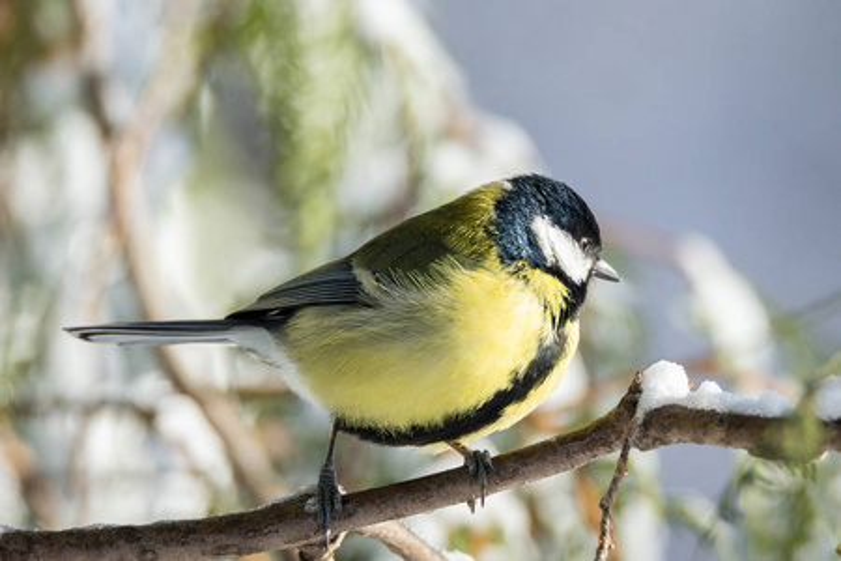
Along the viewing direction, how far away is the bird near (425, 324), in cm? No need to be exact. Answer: 34
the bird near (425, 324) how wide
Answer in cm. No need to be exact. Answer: 7
